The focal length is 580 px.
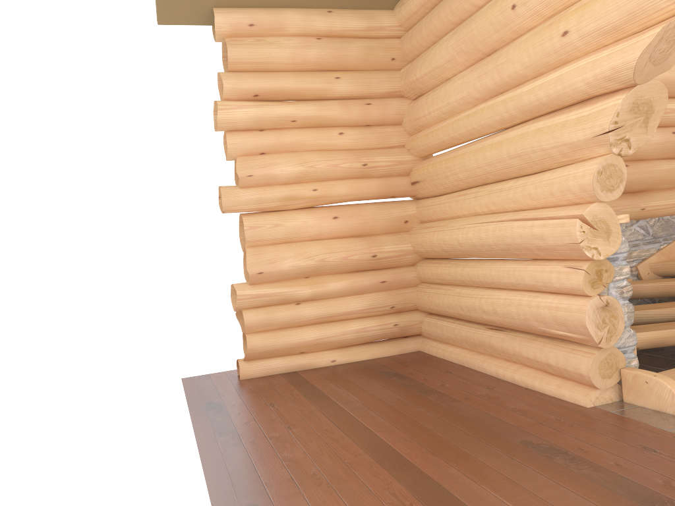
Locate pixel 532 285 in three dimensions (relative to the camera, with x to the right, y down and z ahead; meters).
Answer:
(1.76, 0.29, 5.26)

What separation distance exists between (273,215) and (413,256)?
1.87 meters

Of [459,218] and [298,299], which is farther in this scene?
[298,299]

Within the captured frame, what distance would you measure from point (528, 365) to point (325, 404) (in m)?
1.95

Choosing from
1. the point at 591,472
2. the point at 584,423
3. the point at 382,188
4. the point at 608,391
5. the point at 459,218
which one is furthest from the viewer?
the point at 382,188

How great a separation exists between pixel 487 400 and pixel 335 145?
12.0 feet

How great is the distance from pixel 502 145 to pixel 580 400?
2402 millimetres

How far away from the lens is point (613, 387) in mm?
4745

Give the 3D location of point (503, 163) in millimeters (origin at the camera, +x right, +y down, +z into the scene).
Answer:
(1596, -857, 5606)

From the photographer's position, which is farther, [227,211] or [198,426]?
[227,211]

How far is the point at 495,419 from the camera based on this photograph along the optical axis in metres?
4.62

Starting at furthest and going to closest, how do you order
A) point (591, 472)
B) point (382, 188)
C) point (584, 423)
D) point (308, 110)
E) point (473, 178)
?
point (382, 188) → point (308, 110) → point (473, 178) → point (584, 423) → point (591, 472)

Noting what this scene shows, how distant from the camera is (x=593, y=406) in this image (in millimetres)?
4687

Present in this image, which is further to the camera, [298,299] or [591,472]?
[298,299]

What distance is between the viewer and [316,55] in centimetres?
708

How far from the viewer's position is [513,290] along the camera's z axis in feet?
18.7

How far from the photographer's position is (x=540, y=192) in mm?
5149

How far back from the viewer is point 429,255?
23.6ft

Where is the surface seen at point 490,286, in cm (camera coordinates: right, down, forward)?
(158, 35, 605)

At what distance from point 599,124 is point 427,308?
347 centimetres

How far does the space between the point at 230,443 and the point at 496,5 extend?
4.48 meters

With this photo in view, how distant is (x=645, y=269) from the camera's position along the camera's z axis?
6.43 metres

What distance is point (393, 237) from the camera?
7494 millimetres
